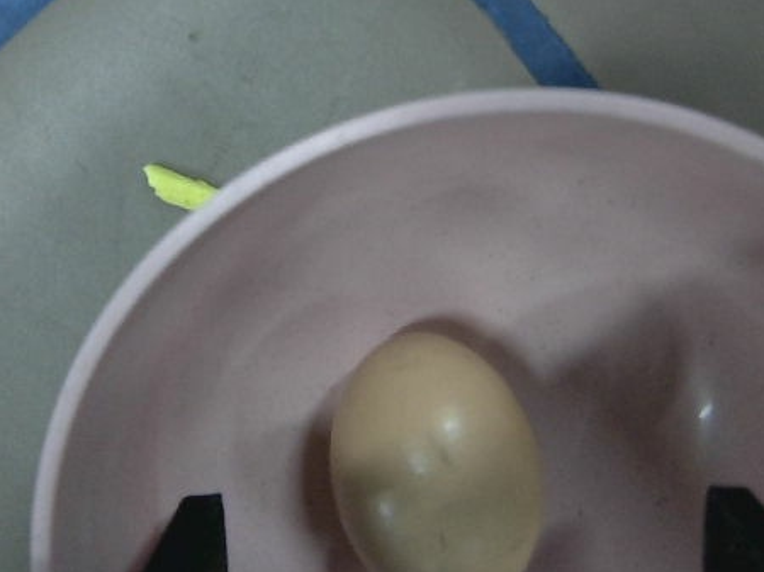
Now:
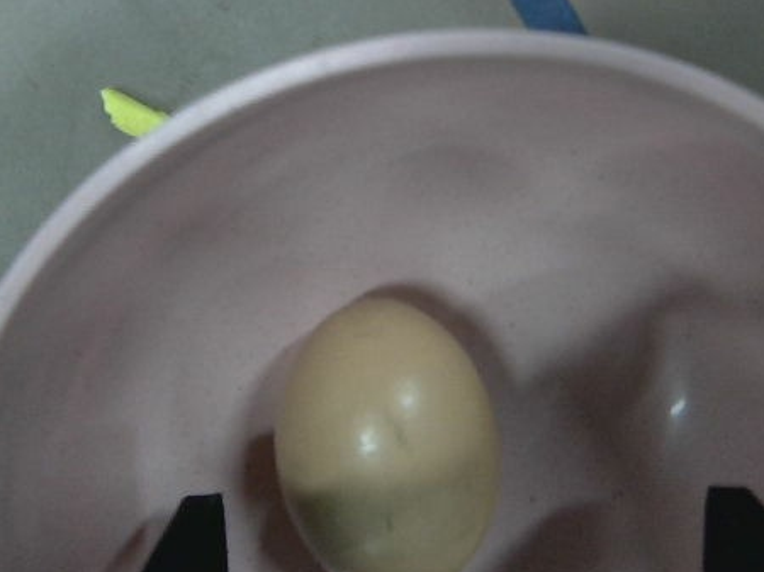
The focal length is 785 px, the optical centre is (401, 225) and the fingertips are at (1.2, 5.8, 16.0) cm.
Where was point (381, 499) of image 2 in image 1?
[432, 520]
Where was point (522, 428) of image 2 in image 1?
[562, 443]
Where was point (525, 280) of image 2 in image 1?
[551, 303]
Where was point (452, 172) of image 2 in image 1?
[471, 210]
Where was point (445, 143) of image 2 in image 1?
[461, 185]
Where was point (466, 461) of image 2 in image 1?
[510, 477]
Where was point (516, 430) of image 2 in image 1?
[557, 445]
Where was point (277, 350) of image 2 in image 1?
[325, 389]
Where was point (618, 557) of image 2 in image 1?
[669, 562]
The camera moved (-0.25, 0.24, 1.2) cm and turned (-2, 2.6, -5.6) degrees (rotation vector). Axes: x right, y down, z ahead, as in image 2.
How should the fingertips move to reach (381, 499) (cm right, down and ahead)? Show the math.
Same point in image 1: (432, 520)
Lens distortion: small
With the camera's turn undone = (432, 520) rotated by (2, -2.6, 5.6) degrees = (369, 489)
Disparity in x = 369 - 381 = -12 px
Pixels from centre = 369 - 401 = -32 px
Depth = (focal length * move right - pixels from centre * move ahead) / disparity = (785 * (-0.25) - (-32) * 1.2) / (-12) = (-196.25 - (-38.4)) / (-12) = -157.85 / (-12) = 13.2 cm
Right of the camera = (x - centre x) * depth / focal length = (381 - 401) * 13.2 / 785 = -0.3 cm
Down from the camera = (y - centre y) * depth / focal length = (499 - 225) * 13.2 / 785 = 4.6 cm
Offset = (right, down, depth) - fingertips = (-0.3, 4.6, 13.2) - (1.2, 5.8, 16.0) = (-1.5, -1.2, -2.8) cm
Between the fingers? maybe
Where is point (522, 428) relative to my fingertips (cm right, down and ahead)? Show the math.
Same point in image 1: (562, 443)
Lens distortion: small
With the camera's turn undone = (562, 443) rotated by (2, -2.6, 5.6) degrees = (504, 425)
Disparity in x = 504 - 522 = -18 px
Pixels from centre = 504 - 401 = 103 px
Depth = (focal length * move right - pixels from centre * move ahead) / disparity = (785 * (-0.25) - 103 * 1.2) / (-18) = (-196.25 - 123.6) / (-18) = -319.85 / (-18) = 17.8 cm
Right of the camera = (x - centre x) * depth / focal length = (522 - 401) * 17.8 / 785 = 2.7 cm
Down from the camera = (y - centre y) * depth / focal length = (428 - 225) * 17.8 / 785 = 4.6 cm
Offset = (right, down, depth) - fingertips = (2.7, 4.6, 17.8) - (1.2, 5.8, 16.0) = (1.5, -1.2, 1.8) cm
Between the fingers? no
